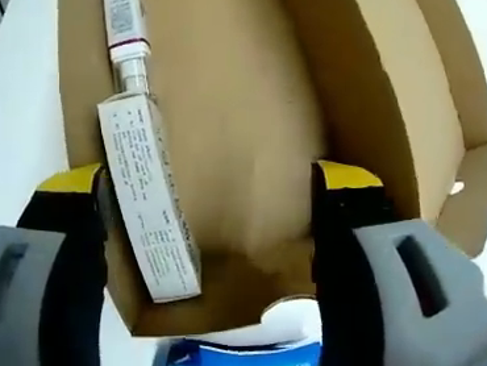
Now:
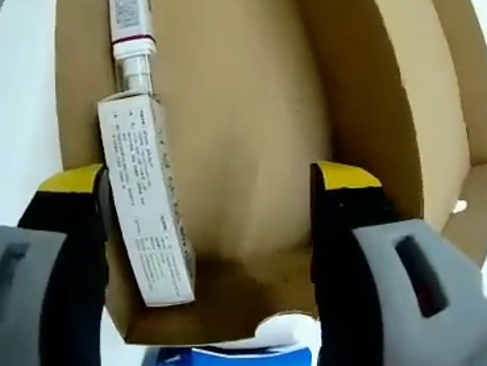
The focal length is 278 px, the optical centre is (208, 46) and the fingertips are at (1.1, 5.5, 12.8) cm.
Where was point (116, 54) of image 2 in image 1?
[113, 58]
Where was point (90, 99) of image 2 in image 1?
[91, 100]
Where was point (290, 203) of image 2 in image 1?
[288, 195]
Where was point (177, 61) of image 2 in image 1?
[170, 64]
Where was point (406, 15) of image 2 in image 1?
[385, 10]
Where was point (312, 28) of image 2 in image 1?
[299, 30]
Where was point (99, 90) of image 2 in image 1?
[99, 91]
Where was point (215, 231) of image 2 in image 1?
[216, 225]
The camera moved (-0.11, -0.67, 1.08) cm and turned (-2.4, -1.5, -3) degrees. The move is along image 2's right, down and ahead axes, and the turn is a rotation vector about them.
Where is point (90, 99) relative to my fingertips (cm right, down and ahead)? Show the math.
Match in image 1: (91, 100)
Lens distortion: significant, but it mostly cancels in the depth
Corrected for the turn = (91, 100) rotated by (2.4, 1.5, 3) degrees = (98, 82)
Parallax in y = 82 − 99 = -17 px
Pixels from centre = 82 − 46 = 36 px
Depth = (focal length × move down − pixels from centre × move ahead) / parallax = (278 × (-0.67) − 36 × 1.08) / (-17) = (-186.26 − 38.88) / (-17) = -225.14 / (-17) = 13.2 cm
Right of the camera ≈ -6.1 cm
Down from the camera ≈ 2.7 cm
Offset = (right, down, depth) − fingertips = (-6.1, 2.7, 13.2) − (1.1, 5.5, 12.8) = (-7.2, -2.8, 0.4) cm
Between the fingers? no
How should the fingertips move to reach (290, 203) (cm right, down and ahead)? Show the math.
Match in image 1: (288, 195)
Lens distortion: too large to triangulate
Estimated depth ≈ 16.6 cm
Right of the camera ≈ 5.7 cm
Down from the camera ≈ 11.0 cm
Offset = (right, down, depth) − fingertips = (5.7, 11.0, 16.6) − (1.1, 5.5, 12.8) = (4.6, 5.5, 3.8) cm
Between the fingers? no
